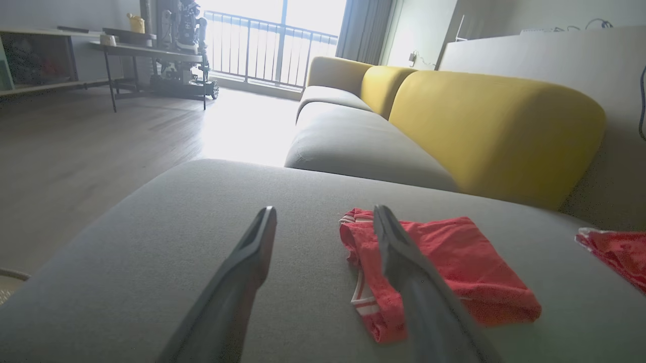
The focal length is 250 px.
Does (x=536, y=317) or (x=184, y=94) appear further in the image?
(x=184, y=94)

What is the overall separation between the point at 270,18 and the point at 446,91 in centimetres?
342.3

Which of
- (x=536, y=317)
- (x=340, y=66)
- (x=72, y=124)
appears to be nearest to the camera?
(x=536, y=317)

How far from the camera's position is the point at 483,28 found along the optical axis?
5.467 feet

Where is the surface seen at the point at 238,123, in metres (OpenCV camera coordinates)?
(-0.743, -0.607, 2.156)

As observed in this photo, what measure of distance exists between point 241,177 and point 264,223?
40.1 cm

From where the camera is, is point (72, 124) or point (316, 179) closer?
point (316, 179)

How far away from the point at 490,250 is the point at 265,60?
4.124 meters

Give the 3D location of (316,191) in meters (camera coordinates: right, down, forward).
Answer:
(-0.013, -0.002, 0.461)

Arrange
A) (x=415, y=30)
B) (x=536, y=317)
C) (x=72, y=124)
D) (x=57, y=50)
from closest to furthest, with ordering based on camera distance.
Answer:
(x=536, y=317)
(x=72, y=124)
(x=57, y=50)
(x=415, y=30)

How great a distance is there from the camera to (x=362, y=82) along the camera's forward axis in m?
2.799

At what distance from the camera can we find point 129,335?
0.203m

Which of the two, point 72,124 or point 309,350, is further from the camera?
point 72,124

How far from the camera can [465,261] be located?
0.976ft

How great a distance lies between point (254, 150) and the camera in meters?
1.653

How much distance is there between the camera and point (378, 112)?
6.278 ft

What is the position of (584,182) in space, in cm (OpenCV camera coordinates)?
(80.0, -2.9, 72.0)

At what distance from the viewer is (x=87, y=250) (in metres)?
0.276

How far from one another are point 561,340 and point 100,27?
141.91 inches

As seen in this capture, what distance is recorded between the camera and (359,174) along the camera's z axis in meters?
0.743

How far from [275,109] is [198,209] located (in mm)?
2797

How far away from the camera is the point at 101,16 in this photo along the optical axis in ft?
7.324

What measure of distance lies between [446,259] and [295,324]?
192 millimetres
